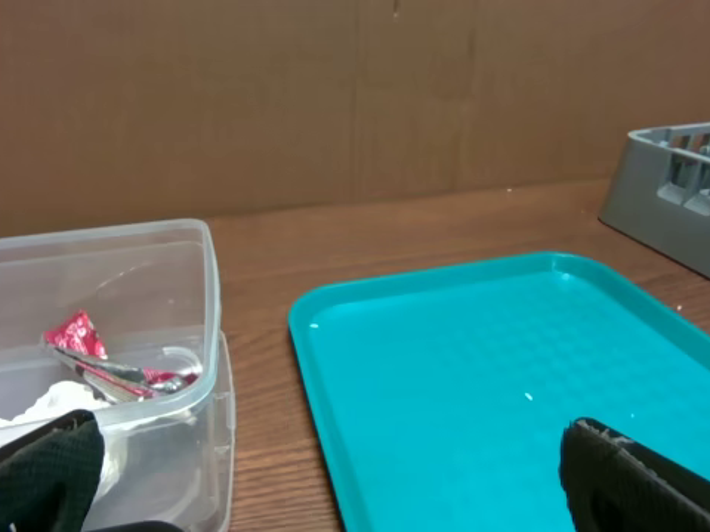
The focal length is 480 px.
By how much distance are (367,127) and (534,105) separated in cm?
22.7

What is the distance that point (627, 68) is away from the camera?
646 millimetres

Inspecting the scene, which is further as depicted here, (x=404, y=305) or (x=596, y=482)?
(x=404, y=305)

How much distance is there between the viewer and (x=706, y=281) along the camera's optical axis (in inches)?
18.64

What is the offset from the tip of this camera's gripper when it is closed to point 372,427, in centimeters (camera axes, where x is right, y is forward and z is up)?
(1.6, 21.4, -7.0)

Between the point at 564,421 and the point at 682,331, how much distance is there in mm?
146

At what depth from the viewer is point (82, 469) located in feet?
0.281

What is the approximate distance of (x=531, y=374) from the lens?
0.353m

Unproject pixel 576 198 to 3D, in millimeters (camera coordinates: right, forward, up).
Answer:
(296, 656, 90)

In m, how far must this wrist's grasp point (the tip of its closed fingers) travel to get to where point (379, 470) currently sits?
0.207

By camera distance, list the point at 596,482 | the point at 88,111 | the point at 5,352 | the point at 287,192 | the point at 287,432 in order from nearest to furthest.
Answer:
the point at 596,482, the point at 287,432, the point at 5,352, the point at 88,111, the point at 287,192

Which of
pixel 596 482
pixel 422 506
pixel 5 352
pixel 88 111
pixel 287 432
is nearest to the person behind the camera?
pixel 596 482

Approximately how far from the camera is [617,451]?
0.080 meters

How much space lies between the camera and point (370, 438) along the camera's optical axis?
30.2cm

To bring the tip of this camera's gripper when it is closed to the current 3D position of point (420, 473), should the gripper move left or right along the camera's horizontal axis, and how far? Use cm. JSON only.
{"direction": "right", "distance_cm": 4.3}

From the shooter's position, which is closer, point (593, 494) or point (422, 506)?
point (593, 494)

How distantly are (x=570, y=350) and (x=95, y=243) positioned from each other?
0.358 metres

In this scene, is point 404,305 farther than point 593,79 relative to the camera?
No

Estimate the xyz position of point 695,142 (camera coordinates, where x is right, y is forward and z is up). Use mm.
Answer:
(411, 593, 149)

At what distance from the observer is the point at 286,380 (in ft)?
1.143

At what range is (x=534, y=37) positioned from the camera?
592 mm

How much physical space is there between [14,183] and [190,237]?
13.19 inches

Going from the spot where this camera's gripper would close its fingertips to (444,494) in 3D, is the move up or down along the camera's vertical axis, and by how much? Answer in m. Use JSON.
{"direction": "down", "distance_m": 0.094}

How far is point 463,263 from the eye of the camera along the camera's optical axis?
1.644 ft

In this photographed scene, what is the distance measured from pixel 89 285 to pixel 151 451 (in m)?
0.186

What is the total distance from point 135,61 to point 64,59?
0.069 m

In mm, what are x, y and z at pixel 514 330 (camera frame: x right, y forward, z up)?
(129, 398, -53)
